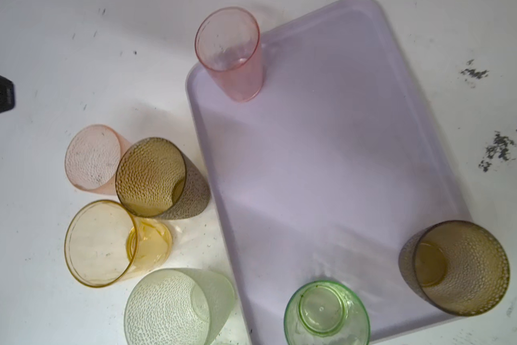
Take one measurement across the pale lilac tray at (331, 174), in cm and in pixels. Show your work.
True span ≈ 39.1 cm
Edges: (289, 22), (377, 339)
Apparent span = sqrt((377 - 289)^2 + (339 - 22)^2) = 329 px
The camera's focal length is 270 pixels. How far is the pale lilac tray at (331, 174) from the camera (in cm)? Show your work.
Distance from the camera = focal length * true span / apparent span = 270 * 39.1 / 329 = 32.1 cm
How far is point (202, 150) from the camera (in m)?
0.361
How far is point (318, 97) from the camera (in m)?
0.351
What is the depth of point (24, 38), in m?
0.456
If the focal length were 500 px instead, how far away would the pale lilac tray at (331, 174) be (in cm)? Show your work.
Distance from the camera = focal length * true span / apparent span = 500 * 39.1 / 329 = 59.4 cm
